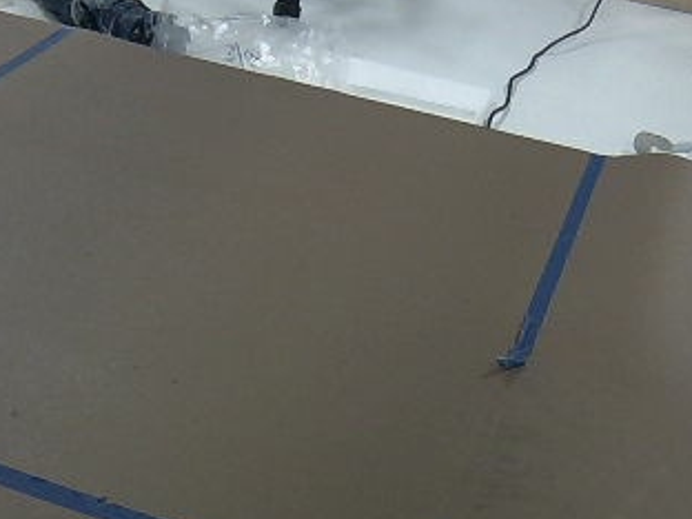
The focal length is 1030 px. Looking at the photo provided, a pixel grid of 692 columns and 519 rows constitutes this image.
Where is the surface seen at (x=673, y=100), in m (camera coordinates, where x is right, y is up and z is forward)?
(0.317, 0.153, 1.013)

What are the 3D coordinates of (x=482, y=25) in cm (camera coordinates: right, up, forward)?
(14.7, 24.9, 113.4)

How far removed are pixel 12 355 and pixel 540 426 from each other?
0.250m

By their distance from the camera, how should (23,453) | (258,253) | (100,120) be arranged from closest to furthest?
1. (23,453)
2. (258,253)
3. (100,120)

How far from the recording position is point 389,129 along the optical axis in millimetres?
702

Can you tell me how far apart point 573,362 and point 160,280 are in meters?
0.217

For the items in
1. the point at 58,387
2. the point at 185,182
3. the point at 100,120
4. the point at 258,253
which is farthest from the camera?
the point at 100,120

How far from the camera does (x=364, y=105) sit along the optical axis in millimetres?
728

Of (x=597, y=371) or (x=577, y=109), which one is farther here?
(x=577, y=109)

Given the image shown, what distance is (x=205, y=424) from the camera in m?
0.459

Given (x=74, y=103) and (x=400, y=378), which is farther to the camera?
(x=74, y=103)

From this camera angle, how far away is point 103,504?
41.7 cm

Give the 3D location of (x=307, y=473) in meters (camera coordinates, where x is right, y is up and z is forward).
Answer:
(-0.017, -0.092, 0.438)

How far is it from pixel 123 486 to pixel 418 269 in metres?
0.215

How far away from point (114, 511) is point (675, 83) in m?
0.811

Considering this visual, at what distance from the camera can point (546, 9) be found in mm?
1185

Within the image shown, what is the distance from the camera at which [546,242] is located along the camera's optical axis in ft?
1.964

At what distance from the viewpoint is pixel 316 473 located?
43.8 cm

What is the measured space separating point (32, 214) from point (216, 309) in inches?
5.35

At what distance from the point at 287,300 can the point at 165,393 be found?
93mm

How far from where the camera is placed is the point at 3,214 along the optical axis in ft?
1.932

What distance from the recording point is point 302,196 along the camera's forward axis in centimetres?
62.5

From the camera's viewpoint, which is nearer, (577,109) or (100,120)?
(100,120)
